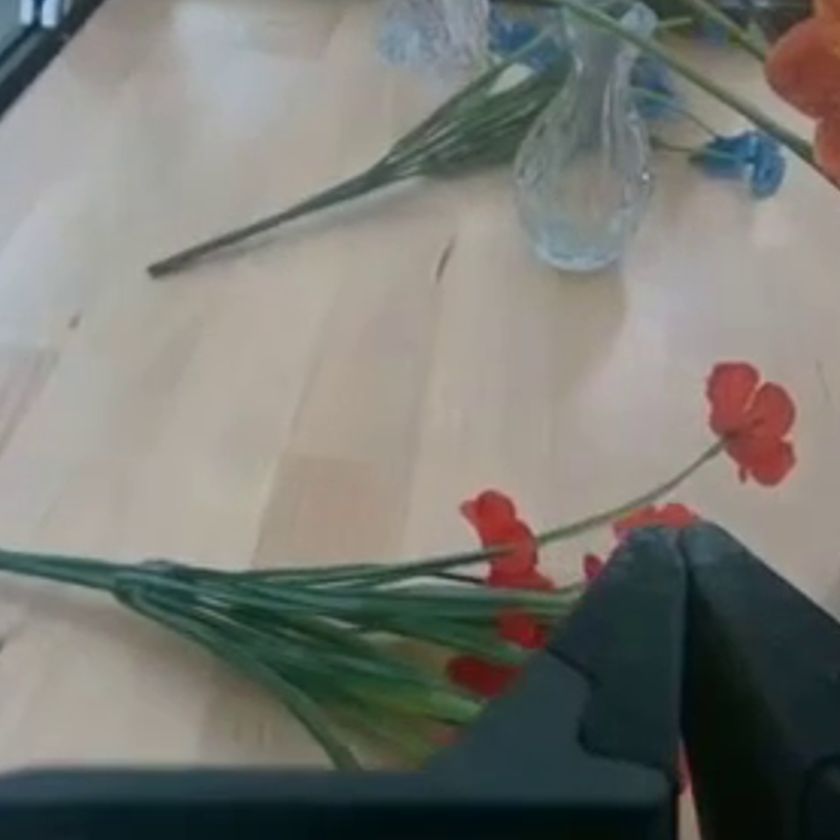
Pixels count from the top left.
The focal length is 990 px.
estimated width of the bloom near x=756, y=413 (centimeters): 2.4
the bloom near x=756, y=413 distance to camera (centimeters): 28.8
